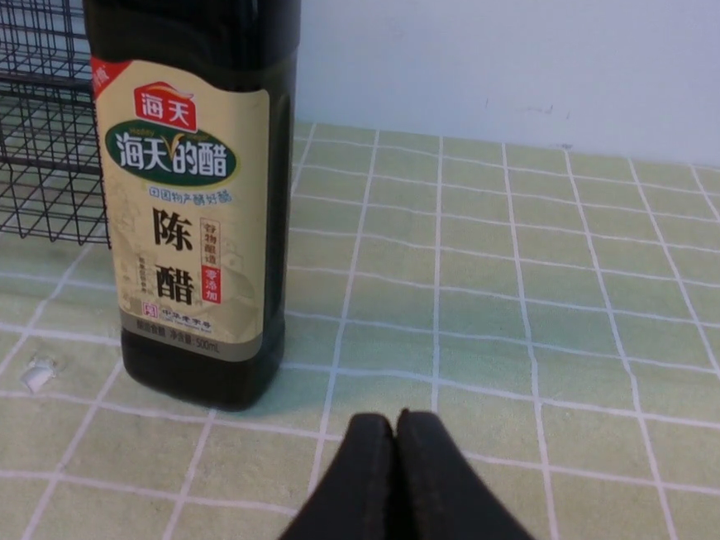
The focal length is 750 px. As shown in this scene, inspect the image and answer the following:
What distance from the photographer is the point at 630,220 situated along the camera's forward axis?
513mm

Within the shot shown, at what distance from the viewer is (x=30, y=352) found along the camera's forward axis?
1.165 ft

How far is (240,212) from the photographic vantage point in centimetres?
27.7

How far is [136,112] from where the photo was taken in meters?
0.260

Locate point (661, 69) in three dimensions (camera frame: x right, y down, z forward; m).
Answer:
(0.221, -0.147, 0.551)

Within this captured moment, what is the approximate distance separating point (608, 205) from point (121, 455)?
1.211 ft

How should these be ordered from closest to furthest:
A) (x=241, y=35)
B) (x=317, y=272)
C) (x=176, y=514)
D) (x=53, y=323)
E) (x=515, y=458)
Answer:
(x=241, y=35) → (x=176, y=514) → (x=515, y=458) → (x=53, y=323) → (x=317, y=272)

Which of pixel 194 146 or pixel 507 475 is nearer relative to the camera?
pixel 194 146

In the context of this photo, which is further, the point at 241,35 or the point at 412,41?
the point at 412,41

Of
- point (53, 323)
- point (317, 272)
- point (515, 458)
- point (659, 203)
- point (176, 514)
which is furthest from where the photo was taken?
point (659, 203)

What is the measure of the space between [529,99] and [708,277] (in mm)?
194

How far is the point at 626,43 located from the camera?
541 millimetres

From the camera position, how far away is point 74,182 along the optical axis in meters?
0.486

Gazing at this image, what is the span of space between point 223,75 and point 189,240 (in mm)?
71

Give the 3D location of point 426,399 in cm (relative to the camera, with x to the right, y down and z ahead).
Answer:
(3.2, 6.2, 35.7)

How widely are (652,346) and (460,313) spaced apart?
0.105 metres

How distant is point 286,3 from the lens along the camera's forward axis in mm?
243

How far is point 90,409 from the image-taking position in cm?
33.2

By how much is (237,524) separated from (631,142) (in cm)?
44.0

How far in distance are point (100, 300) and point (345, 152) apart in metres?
0.229

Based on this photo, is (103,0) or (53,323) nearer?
(103,0)

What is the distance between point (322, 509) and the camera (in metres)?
0.085

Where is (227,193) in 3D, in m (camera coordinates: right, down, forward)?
(-0.048, -0.028, 0.271)
